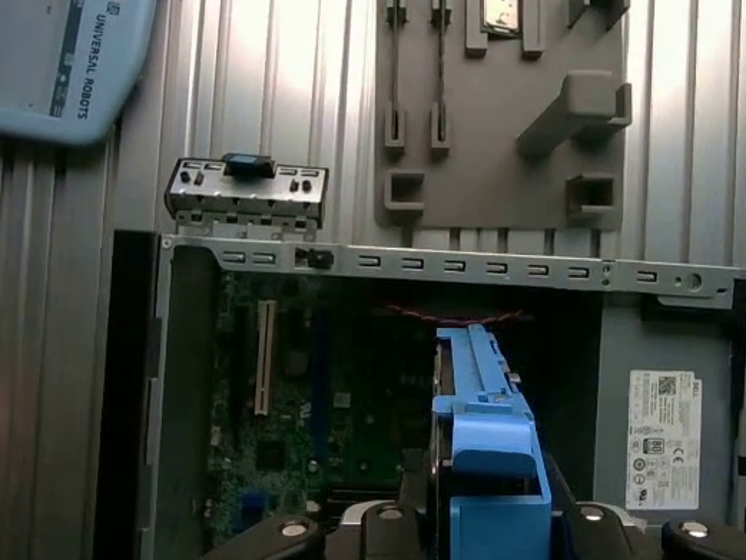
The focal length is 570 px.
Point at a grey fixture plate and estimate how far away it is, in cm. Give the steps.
Pixel: (494, 90)
Endpoints: (375, 97), (630, 97)
Apparent size = 630 - 375 = 255 px
Real size ≈ 20.2 cm
Depth = focal length × real size / apparent size = 570 × 20.2 / 255 = 45.2 cm
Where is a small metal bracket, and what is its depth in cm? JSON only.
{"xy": [246, 184], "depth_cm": 32.9}
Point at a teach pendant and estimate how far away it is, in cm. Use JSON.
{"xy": [65, 19], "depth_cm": 41.7}
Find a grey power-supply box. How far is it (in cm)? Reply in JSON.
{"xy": [666, 427], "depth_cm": 31.5}
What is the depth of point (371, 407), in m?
0.440
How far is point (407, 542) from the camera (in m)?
0.098
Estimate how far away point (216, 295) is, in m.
0.433
